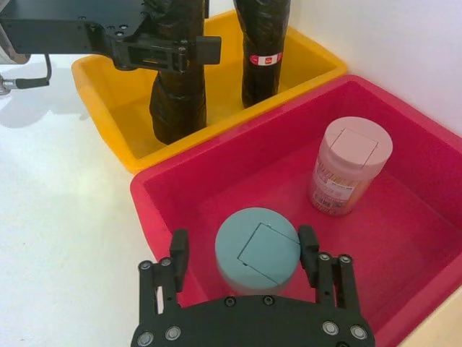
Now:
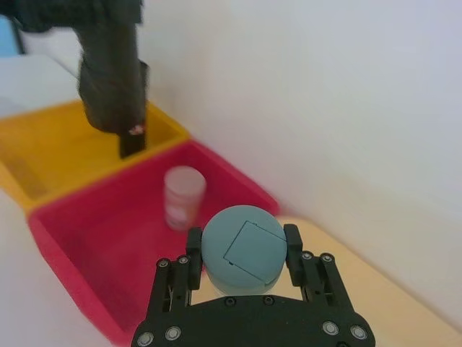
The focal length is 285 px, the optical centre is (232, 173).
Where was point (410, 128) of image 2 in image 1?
out of view
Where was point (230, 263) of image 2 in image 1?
moved
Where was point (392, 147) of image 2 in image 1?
out of view
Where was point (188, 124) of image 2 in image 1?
[346, 51]
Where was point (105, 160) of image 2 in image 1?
[223, 106]
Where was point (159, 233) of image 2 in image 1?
[300, 214]
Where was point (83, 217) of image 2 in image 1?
[200, 184]
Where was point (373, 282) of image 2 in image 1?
out of view
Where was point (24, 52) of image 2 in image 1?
out of view
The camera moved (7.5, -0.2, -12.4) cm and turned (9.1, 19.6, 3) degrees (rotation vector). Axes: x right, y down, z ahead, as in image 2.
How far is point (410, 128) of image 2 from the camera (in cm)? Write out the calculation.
Same point in image 1: out of view, so can't triangulate
Estimated depth ≈ 25.4 cm
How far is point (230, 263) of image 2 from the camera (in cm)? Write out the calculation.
Same point in image 1: it moved, so can't triangulate
Estimated depth ≈ 15.7 cm
